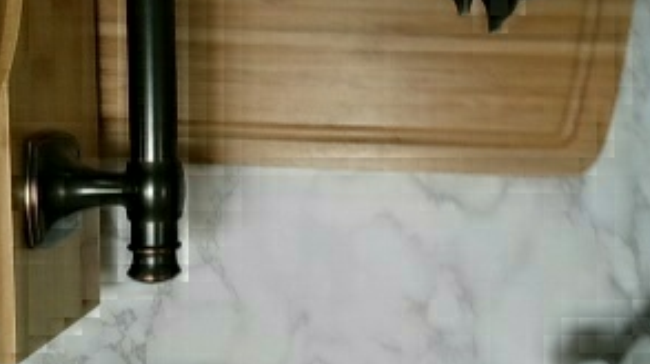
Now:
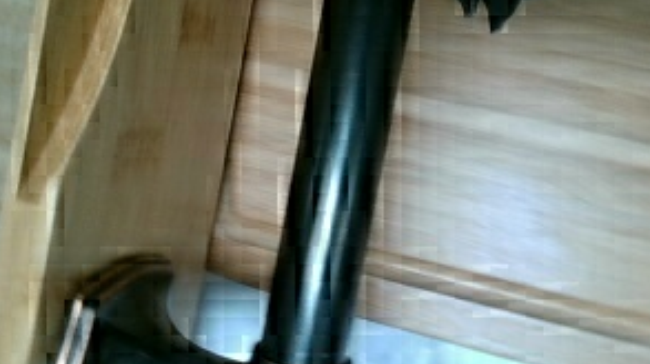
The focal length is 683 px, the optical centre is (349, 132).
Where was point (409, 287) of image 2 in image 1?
hidden
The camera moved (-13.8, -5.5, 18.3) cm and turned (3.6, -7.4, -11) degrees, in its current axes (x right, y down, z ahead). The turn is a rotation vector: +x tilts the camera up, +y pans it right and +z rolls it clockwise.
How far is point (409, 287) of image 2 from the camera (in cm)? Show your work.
Same point in image 1: hidden, so can't triangulate
Depth by eye ≈ 23.7 cm
